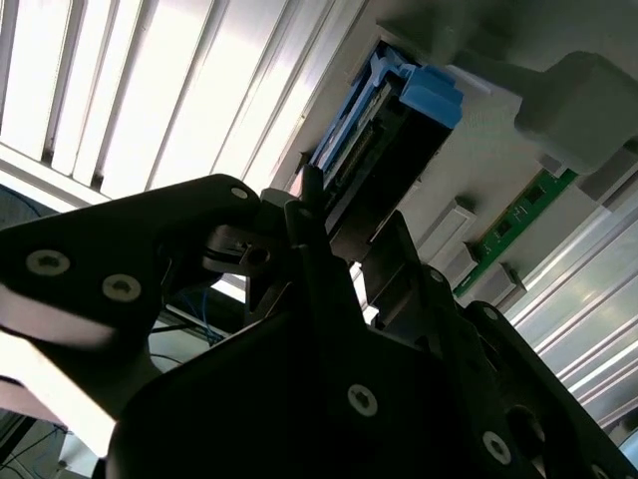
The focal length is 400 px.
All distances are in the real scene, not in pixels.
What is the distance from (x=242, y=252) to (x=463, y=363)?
0.207 feet

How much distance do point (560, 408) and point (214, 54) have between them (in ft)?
0.859

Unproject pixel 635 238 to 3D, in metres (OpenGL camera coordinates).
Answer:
(0.238, 0.000, -0.292)

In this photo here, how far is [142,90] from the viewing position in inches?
10.73

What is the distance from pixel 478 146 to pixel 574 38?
0.254 ft

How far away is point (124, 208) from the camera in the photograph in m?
0.087

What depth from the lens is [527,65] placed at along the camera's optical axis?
236 mm

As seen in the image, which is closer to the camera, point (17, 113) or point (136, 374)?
point (136, 374)

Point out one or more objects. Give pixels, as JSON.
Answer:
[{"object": "disk", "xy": [383, 130]}]

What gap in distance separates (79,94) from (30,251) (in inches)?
10.36

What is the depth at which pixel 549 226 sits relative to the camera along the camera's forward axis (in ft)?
0.934

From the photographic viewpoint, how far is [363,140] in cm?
13.0

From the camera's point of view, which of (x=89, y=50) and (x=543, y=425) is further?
(x=89, y=50)

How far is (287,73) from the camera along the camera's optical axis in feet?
0.848

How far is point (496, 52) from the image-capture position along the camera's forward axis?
0.772 ft

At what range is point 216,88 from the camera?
26.8cm

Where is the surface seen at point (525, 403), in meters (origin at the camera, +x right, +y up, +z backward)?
(0.051, -0.041, -0.097)
